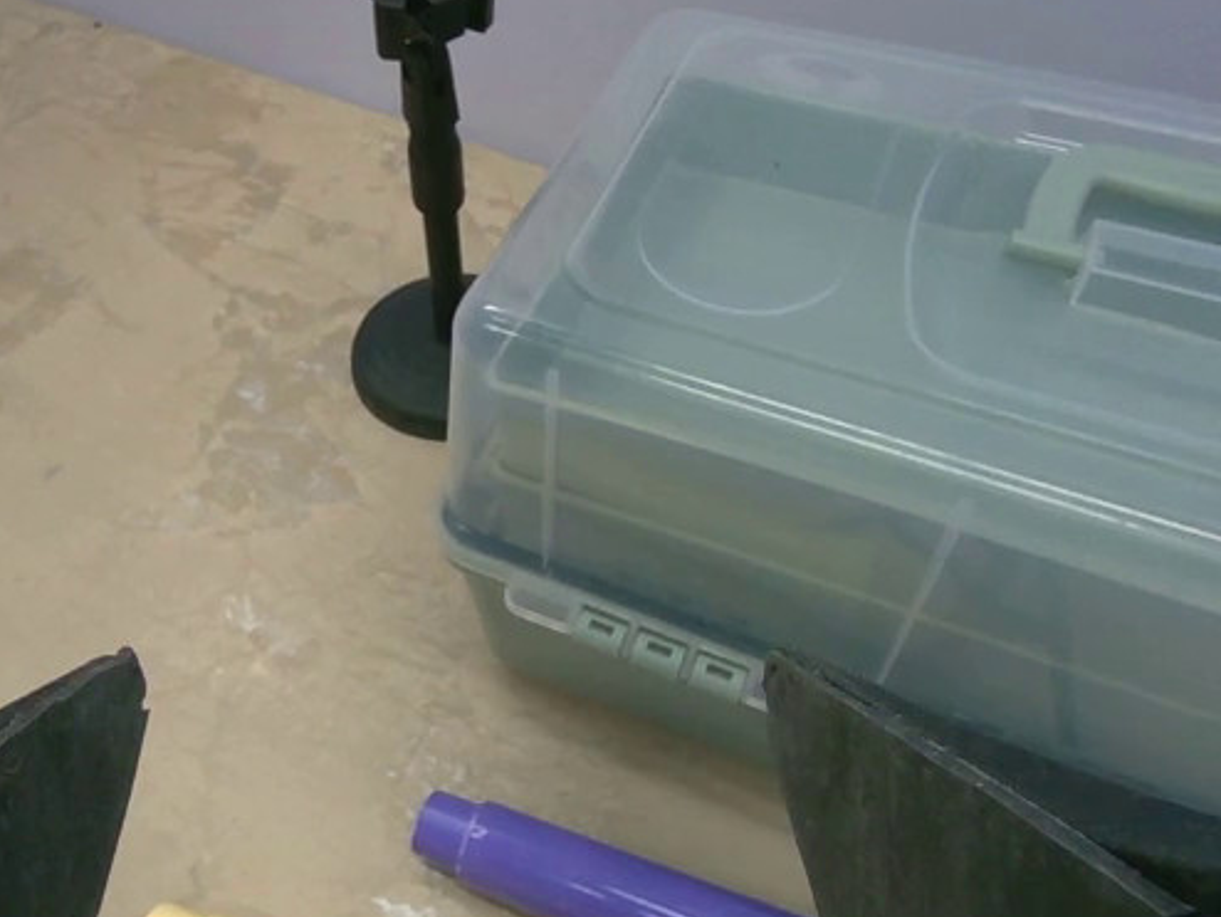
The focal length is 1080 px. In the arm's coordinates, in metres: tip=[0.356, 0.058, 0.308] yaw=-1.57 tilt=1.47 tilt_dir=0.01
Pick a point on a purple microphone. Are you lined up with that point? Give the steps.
Purple microphone: at (626, 903)
Going straight down, the gripper lands: below the image
Gap right in the image: about 0.043 m
Gap up in the image: about 0.050 m
Image right, in the arm's axes = (cos(yaw), sin(yaw)) = (cos(-1.57), sin(-1.57)) = (0.001, -1.000)
Image up, in the arm's axes = (-sin(yaw), cos(yaw)) = (1.000, 0.001)
Move = gap right * image right + gap up * image up = 0.043 * (0.001, -1.000) + 0.050 * (1.000, 0.001) = (0.050, -0.043) m
Target = tip + move = (0.356, 0.058) + (0.050, -0.043) = (0.406, 0.015) m
Length of the move = sqrt(0.050^2 + (-0.043)^2) = 0.066 m
Lined up (within 0.02 m)? 0.066 >= 0.02, so no
